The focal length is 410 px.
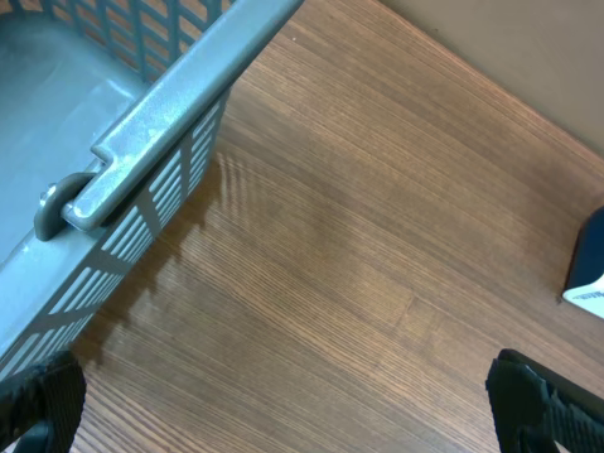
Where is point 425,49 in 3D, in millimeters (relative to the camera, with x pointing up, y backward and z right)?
(210, -491, 146)

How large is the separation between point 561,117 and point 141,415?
0.561m

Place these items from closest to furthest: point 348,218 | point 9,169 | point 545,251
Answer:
point 9,169
point 348,218
point 545,251

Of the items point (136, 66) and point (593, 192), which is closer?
point (136, 66)

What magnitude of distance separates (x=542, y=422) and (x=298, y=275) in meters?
0.327

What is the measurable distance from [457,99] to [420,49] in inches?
2.87

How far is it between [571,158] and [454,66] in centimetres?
18.1

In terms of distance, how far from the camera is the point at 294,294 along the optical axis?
39.6cm

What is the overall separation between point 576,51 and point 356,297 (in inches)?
13.29

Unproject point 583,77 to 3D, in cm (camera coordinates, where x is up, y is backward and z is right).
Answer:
(15.9, -44.5, 30.0)

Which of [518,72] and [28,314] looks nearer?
[28,314]

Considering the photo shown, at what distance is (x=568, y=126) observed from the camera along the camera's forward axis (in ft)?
1.663

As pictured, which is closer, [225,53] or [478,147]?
[225,53]

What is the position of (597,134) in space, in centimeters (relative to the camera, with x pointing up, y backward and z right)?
(11.0, -49.7, 35.2)

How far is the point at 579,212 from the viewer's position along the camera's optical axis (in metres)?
0.489

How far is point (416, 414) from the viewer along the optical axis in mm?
398

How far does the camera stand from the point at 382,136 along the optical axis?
454 millimetres

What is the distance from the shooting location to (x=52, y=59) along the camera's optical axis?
0.363 meters

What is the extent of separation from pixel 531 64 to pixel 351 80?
0.666 feet

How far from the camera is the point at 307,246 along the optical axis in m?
0.409

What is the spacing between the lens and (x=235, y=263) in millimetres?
390

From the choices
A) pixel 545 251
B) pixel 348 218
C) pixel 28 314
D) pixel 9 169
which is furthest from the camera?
pixel 545 251

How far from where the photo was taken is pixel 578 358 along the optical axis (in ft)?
1.471
